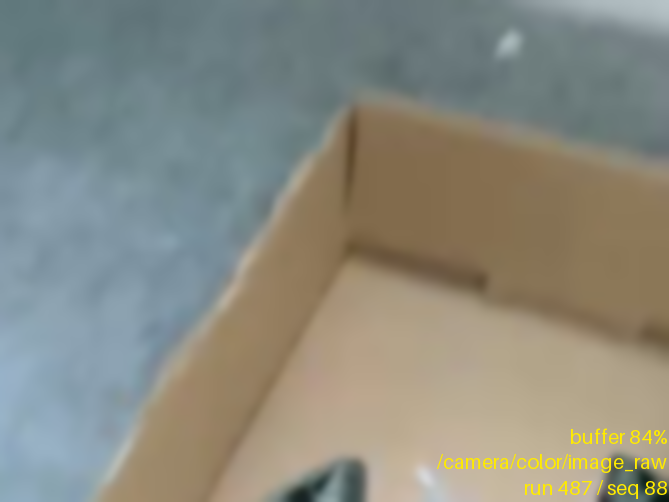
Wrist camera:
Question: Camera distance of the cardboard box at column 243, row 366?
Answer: 249 mm

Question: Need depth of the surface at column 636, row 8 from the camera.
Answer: 365 mm

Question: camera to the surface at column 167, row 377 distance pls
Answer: 215 mm

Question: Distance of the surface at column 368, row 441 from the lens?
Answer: 254 mm

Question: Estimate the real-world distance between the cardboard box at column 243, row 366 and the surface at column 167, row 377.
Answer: 36 mm

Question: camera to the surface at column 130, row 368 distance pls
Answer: 282 mm

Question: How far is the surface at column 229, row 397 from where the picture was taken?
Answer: 246 mm

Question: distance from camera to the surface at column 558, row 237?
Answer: 260 mm

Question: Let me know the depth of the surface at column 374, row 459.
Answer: 250 mm

